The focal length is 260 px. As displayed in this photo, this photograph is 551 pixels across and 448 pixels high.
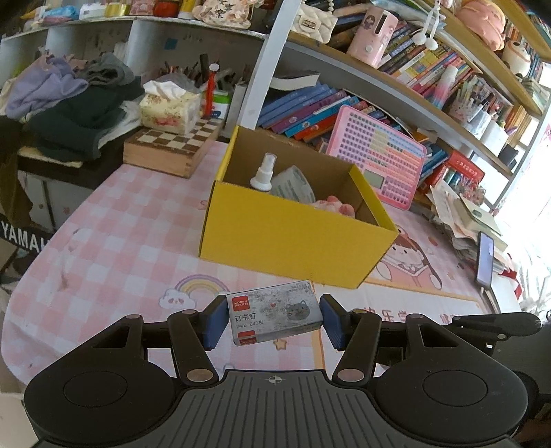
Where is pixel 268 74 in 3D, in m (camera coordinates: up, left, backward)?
(0.392, 0.019, -0.528)

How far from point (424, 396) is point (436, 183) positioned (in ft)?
3.055

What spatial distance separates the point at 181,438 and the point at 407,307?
44.1 cm

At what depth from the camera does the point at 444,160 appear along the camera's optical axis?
71.8 centimetres

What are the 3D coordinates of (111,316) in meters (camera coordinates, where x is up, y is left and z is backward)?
(-0.083, 0.173, -0.222)

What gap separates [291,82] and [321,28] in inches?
6.67

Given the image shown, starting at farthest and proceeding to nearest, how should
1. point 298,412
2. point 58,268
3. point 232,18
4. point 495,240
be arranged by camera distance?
point 495,240
point 232,18
point 58,268
point 298,412

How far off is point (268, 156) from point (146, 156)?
9.61 inches

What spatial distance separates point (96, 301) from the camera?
0.225m

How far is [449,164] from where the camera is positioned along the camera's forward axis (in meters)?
0.760

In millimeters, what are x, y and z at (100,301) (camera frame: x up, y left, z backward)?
(-69, 193, -228)

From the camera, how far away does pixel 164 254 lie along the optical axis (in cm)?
31.0

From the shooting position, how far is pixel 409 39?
49.9 centimetres

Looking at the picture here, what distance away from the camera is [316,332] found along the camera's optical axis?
0.302m

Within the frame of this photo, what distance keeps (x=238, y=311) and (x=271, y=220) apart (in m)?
0.167

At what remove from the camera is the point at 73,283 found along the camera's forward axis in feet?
0.742

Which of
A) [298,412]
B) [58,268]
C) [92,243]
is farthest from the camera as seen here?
[92,243]

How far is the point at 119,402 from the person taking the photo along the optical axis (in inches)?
1.71

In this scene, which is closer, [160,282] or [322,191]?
[160,282]

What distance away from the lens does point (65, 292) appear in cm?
21.3

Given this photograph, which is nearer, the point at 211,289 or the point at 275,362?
the point at 275,362

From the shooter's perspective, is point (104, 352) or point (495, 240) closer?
point (104, 352)

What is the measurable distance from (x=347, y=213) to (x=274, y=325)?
291 mm
